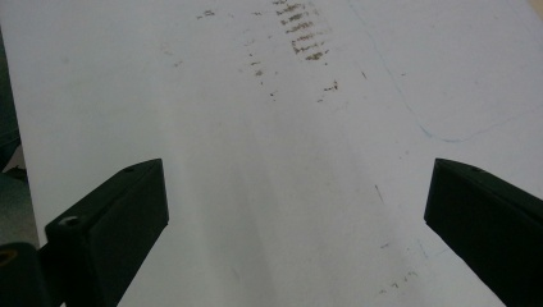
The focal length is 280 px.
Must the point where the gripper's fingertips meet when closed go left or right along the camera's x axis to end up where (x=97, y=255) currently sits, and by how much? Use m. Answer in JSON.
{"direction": "left", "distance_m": 0.047}

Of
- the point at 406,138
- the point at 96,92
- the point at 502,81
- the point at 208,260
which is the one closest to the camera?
the point at 208,260

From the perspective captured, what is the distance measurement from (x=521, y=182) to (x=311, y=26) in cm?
23.1

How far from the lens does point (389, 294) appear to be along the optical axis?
20.0 cm

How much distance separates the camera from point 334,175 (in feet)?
0.722

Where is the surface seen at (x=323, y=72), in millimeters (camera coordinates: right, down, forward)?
(46, -72, 246)

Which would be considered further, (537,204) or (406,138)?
(406,138)

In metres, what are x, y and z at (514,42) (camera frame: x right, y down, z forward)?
(0.251, -0.114, 0.286)

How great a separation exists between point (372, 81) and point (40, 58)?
27.5cm

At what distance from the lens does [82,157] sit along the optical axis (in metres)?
0.201

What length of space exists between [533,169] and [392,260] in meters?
0.161

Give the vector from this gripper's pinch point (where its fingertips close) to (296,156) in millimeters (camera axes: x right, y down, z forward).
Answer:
(11, -4, 108)

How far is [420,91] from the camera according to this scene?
0.253m

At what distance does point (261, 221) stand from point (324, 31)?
18.2 centimetres

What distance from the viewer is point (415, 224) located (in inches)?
8.54

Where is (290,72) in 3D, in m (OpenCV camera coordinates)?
(0.017, -0.070, 0.242)

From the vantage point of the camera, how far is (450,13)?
286 millimetres

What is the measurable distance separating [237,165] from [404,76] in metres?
0.174

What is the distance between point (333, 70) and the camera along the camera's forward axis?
24.8 cm

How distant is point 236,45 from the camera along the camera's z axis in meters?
0.243

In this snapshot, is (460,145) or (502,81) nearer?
(460,145)

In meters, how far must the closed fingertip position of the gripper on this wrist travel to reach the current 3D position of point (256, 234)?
0.104

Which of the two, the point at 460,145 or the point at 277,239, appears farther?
the point at 460,145

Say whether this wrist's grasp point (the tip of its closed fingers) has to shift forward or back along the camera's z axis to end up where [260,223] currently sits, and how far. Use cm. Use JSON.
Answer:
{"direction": "forward", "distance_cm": 9.0}

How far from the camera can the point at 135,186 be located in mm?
75

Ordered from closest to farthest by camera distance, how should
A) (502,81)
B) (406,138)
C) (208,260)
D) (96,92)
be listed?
(208,260), (96,92), (406,138), (502,81)

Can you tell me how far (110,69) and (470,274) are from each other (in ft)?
1.063
